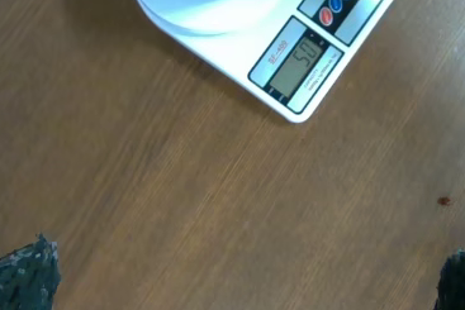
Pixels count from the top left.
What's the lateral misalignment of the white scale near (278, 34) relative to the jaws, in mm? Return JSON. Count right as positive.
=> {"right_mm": 19}
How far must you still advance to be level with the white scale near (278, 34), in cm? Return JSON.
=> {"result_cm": 28}
